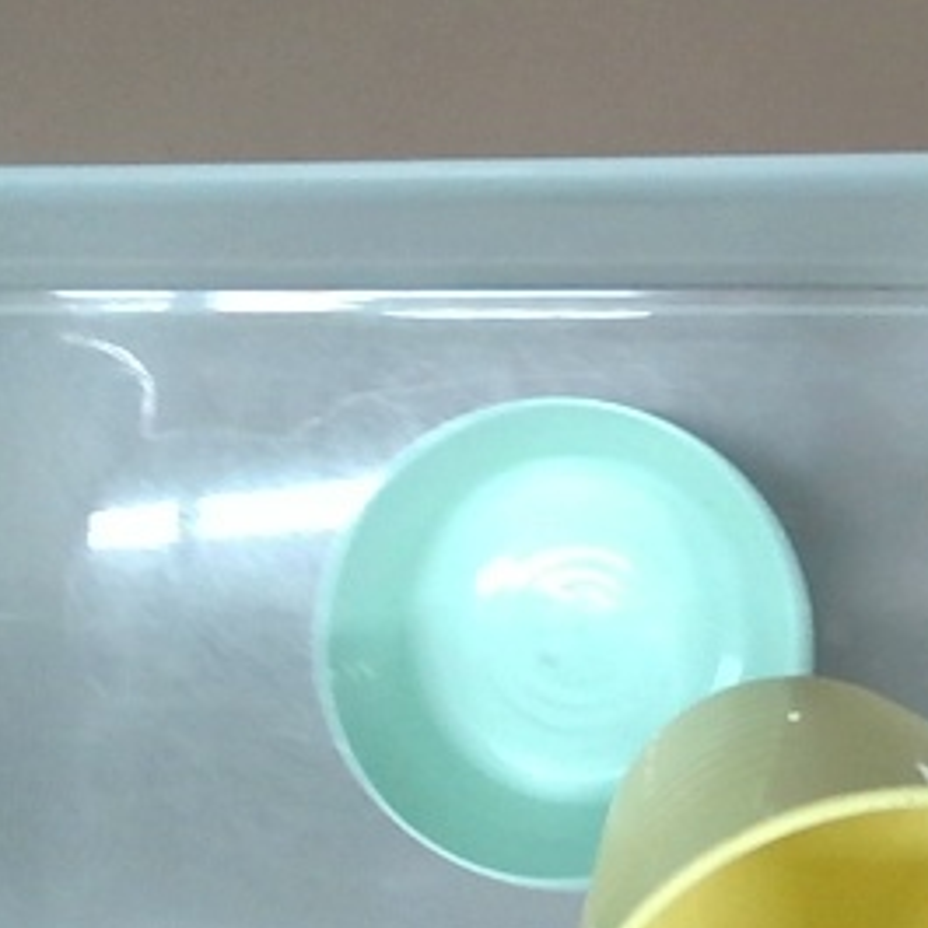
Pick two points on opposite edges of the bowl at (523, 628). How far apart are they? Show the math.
Physical size ≈ 12.2 cm
Edges: (370, 789), (715, 455)
Apparent size = √((715 - 370)² + (789 - 455)²) = 480 px
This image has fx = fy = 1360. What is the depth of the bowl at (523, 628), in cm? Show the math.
Depth = focal length × physical size / apparent size = 1360 × 12.2 / 480 = 34.6 cm
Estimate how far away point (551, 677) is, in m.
0.38
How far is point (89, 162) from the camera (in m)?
0.38
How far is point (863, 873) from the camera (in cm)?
22.4
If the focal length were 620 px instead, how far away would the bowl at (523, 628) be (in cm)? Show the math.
Depth = focal length × physical size / apparent size = 620 × 12.2 / 480 = 15.8 cm
